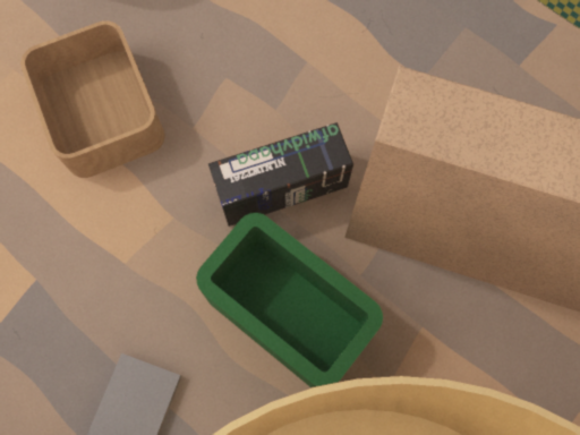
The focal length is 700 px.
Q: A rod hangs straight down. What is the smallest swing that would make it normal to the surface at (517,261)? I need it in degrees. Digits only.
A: 90
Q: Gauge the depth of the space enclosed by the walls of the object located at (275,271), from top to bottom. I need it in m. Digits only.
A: 0.037
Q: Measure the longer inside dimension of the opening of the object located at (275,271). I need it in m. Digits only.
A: 0.075
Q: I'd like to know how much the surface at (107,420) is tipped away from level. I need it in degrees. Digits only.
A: 0
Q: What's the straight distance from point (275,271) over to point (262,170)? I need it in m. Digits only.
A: 0.059
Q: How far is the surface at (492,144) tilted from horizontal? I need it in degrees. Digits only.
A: 0
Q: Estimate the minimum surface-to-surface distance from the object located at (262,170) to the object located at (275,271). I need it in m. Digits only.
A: 0.009
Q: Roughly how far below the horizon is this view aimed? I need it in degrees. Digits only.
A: 74
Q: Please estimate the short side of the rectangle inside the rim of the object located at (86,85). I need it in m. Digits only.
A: 0.056
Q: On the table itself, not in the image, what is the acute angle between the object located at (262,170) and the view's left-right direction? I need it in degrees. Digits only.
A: 19
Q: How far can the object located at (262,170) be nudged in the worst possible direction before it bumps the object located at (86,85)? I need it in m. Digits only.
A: 0.042
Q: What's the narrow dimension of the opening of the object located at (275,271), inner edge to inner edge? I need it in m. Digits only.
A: 0.037
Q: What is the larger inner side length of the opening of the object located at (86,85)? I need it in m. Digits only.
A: 0.069
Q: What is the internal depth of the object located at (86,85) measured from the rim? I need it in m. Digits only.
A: 0.031
